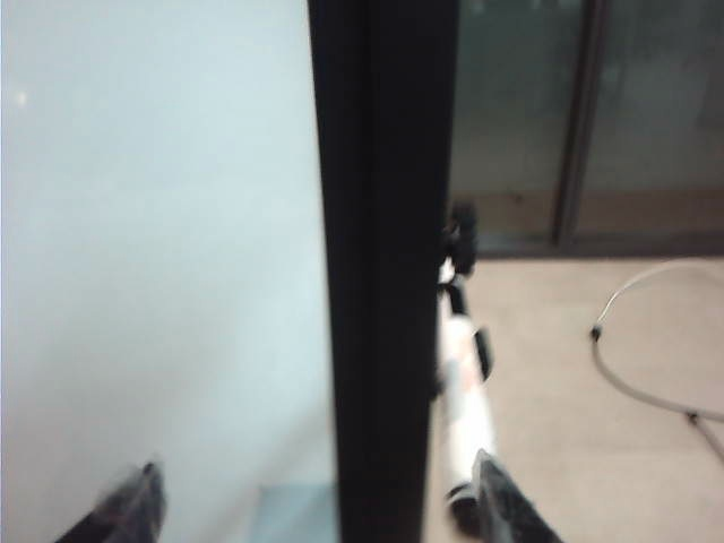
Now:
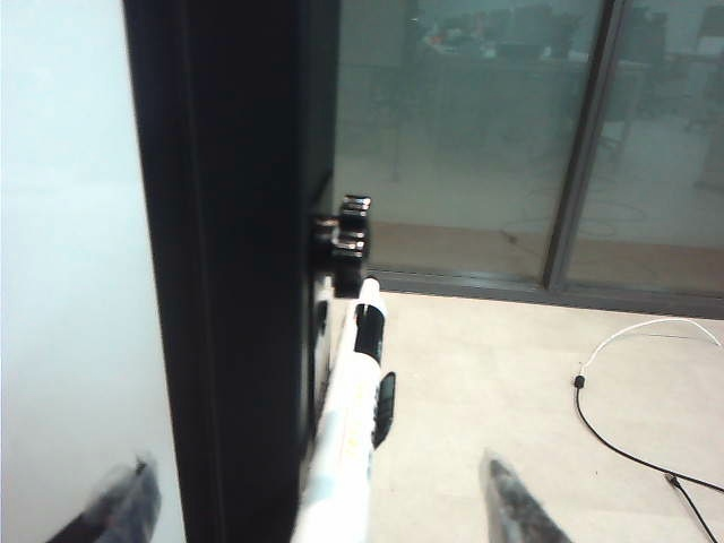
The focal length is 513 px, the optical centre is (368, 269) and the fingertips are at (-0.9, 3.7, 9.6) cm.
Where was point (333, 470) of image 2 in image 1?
[462, 399]
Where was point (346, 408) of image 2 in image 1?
[460, 356]
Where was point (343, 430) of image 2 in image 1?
[462, 372]
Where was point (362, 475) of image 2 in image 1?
[480, 400]
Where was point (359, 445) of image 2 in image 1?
[474, 381]
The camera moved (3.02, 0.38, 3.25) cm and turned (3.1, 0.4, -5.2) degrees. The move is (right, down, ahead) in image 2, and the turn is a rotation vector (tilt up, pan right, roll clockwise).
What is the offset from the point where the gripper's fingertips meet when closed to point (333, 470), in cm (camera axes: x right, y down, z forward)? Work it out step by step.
Match in image 1: (462, 399)
Lens distortion: small
Without the rotation = (462, 399) rotated by (-3.1, -0.4, 5.2) degrees = (446, 437)
Shift in x = 446 - 333 = 113 px
Pixels from centre = 446 - 368 = 78 px
Depth = (focal length * move right - pixels from centre * move ahead) / shift = (513 * 3.02 - 78 * 3.25) / 113 = (1549.26 - 253.5) / 113 = 1295.76 / 113 = 11.5 cm
Right of the camera = (x - centre x) * depth / focal length = (333 - 368) * 11.5 / 513 = -0.8 cm
Down from the camera = (y - centre y) * depth / focal length = (470 - 269) * 11.5 / 513 = 4.5 cm
From the fingertips = (right, down, depth) - fingertips = (-0.8, 4.5, 11.5) - (-0.9, 3.7, 9.6) = (0.1, 0.8, 1.9) cm
Would closing now pinch that exact spot? maybe
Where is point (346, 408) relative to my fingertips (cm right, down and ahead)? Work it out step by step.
Match in image 1: (460, 356)
Lens distortion: small
Without the rotation = (460, 356) rotated by (-3.1, -0.4, 5.2) degrees = (448, 393)
Shift in x = 448 - 346 = 102 px
Pixels from centre = 448 - 368 = 80 px
Depth = (focal length * move right - pixels from centre * move ahead) / shift = (513 * 3.02 - 80 * 3.25) / 102 = (1549.26 - 260) / 102 = 1289.26 / 102 = 12.6 cm
Right of the camera = (x - centre x) * depth / focal length = (346 - 368) * 12.6 / 513 = -0.5 cm
Down from the camera = (y - centre y) * depth / focal length = (408 - 269) * 12.6 / 513 = 3.4 cm
From the fingertips = (right, down, depth) - fingertips = (-0.5, 3.4, 12.6) - (-0.9, 3.7, 9.6) = (0.4, -0.3, 3.0) cm
Would closing now pinch that exact spot? no
